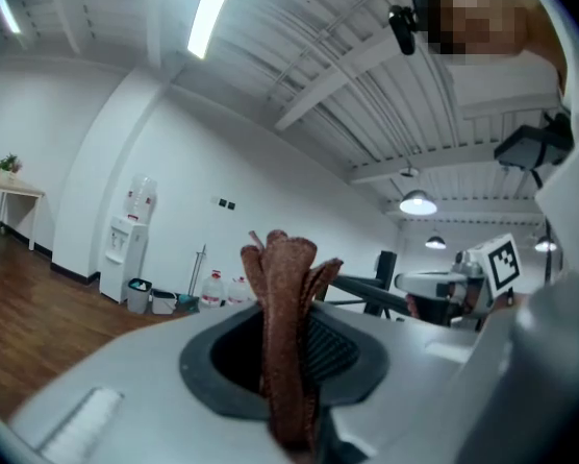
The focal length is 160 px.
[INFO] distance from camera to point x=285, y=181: 2.13 meters
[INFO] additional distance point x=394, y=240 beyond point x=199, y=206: 2.54 meters
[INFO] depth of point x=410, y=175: 1.66 meters
